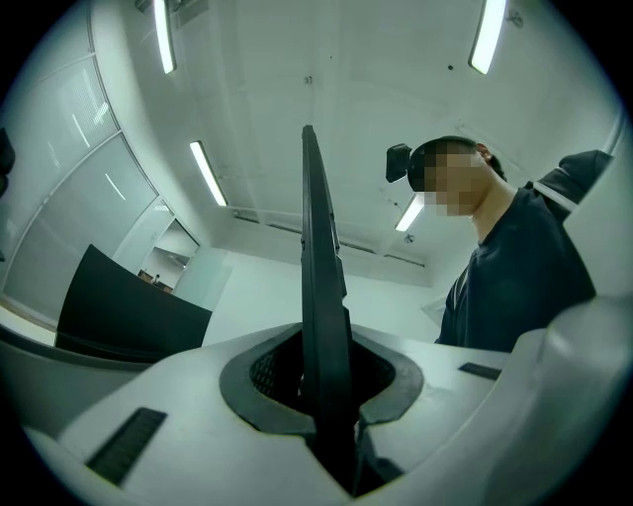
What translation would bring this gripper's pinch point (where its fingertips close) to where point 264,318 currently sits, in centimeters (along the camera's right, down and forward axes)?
(-88.0, 110.0, 226.3)

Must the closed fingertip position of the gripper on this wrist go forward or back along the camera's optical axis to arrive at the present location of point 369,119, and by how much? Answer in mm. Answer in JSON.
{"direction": "forward", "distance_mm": 1415}

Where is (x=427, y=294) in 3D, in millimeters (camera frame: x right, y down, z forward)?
(2709, 1022, 3047)

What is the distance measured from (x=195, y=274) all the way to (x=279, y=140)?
10.027ft

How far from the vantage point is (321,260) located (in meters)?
0.087

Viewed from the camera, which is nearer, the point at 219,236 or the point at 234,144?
the point at 234,144

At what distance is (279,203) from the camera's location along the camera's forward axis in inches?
119.05

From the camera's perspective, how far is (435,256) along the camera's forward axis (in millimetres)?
3311

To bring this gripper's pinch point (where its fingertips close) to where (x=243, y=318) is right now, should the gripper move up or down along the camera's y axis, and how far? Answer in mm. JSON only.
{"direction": "down", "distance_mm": 1109}

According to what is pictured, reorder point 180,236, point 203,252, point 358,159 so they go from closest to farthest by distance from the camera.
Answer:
1. point 358,159
2. point 180,236
3. point 203,252

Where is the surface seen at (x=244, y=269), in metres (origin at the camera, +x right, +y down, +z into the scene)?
(-1.451, 0.361, 2.899)

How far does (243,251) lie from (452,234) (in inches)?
185.76

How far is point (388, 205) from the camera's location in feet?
8.447

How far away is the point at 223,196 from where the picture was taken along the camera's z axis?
7.763 ft

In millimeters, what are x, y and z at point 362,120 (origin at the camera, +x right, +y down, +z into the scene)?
(625, -1754, 1557)

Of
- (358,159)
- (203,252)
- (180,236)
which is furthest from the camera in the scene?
(203,252)

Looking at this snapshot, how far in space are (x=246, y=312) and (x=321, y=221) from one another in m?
2.815

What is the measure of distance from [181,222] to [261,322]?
249.2cm

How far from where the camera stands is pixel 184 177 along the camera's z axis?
2.140 metres

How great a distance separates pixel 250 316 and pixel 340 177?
9.324 ft

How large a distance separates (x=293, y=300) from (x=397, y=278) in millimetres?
2380

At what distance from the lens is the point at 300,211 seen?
3.134 m

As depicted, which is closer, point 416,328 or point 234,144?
point 234,144

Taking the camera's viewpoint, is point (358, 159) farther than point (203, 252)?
No

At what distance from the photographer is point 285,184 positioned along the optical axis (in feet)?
8.625

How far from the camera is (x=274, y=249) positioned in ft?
10.755

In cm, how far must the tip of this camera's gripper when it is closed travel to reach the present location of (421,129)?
260.4
